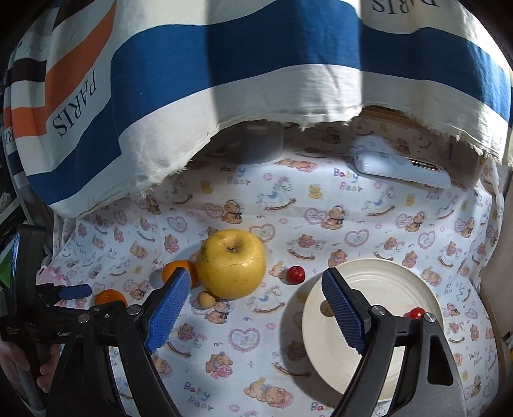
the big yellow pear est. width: 84 millimeters.
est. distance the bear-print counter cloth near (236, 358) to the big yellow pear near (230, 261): 112 millimeters.
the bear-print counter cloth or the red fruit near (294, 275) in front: The bear-print counter cloth.
